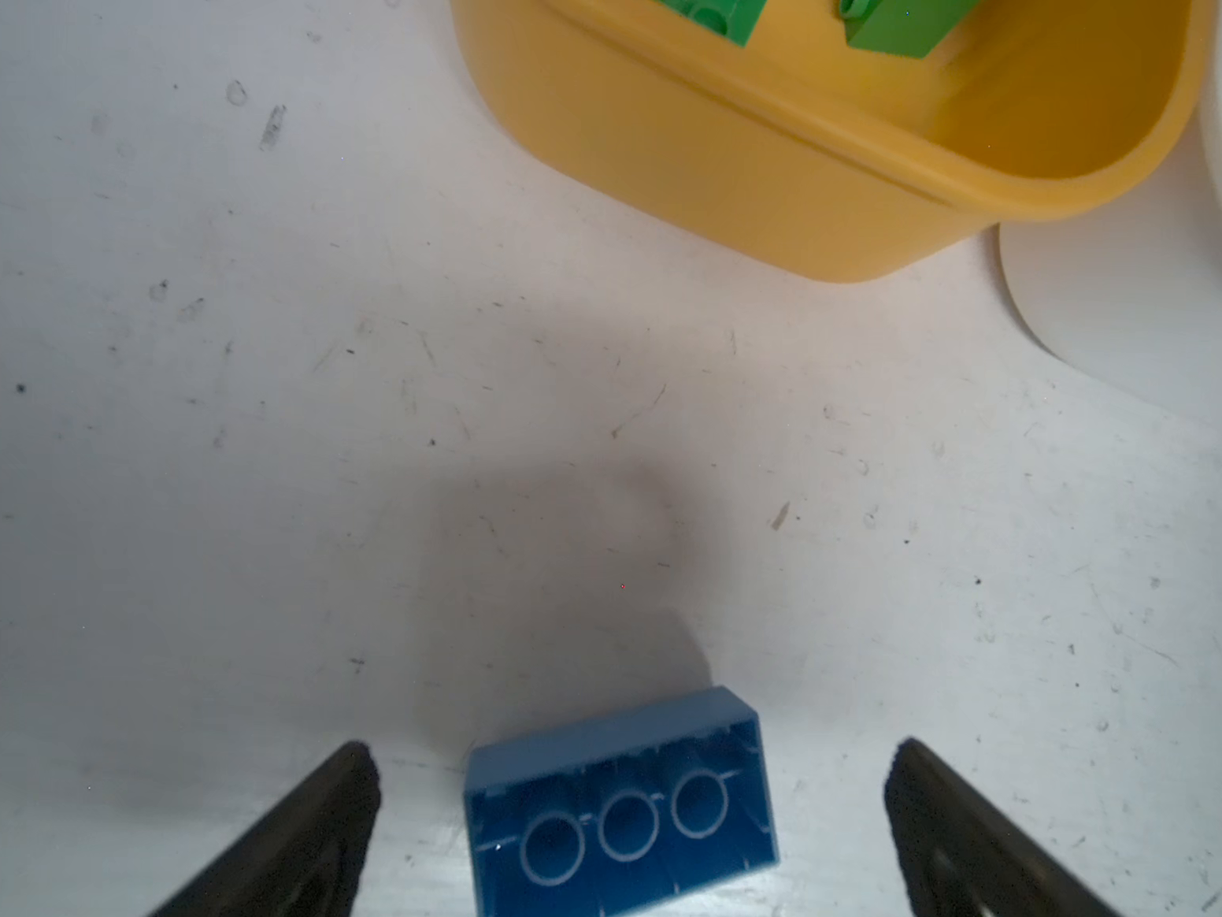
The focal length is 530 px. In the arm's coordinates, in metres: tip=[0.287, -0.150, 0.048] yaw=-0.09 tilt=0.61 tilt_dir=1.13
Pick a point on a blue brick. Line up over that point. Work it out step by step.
Blue brick: pixel (618, 812)
Where the gripper would land: (585, 695)
Error right in the image ≈ 0.004 m
Error up in the image ≈ -0.018 m
Image right, in the arm's axes = (cos(yaw), sin(yaw)) = (cos(-0.09), sin(-0.09)) = (0.996, -0.090)
Image up, in the arm's axes = (-sin(yaw), cos(yaw)) = (0.090, 0.996)
Move = error right * image right + error up * image up = 0.004 * (0.996, -0.090) + (-0.018) * (0.090, 0.996) = (0.002, -0.018) m
Target = tip + move = (0.287, -0.150) + (0.002, -0.018) = (0.289, -0.168) m
Length of the move = sqrt(0.002^2 + (-0.018)^2) = 0.018 m
Lined up to begin with (within 0.02 m)? 0.018 < 0.02, so yes
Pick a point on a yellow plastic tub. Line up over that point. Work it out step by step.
Yellow plastic tub: pixel (1085, 80)
Where the gripper would land: (585, 695)
Error right in the image ≈ 0.106 m
Error up in the image ≈ 0.135 m
Image right, in the arm's axes = (cos(yaw), sin(yaw)) = (cos(-0.09), sin(-0.09)) = (0.996, -0.090)
Image up, in the arm's axes = (-sin(yaw), cos(yaw)) = (0.090, 0.996)
Move = error right * image right + error up * image up = 0.106 * (0.996, -0.090) + 0.135 * (0.090, 0.996) = (0.118, 0.125) m
Target = tip + move = (0.287, -0.150) + (0.118, 0.125) = (0.405, -0.025) m
Length of the move = sqrt(0.118^2 + 0.125^2) = 0.172 m
Lined up to begin with (within 0.02 m)? 0.172 >= 0.02, so no
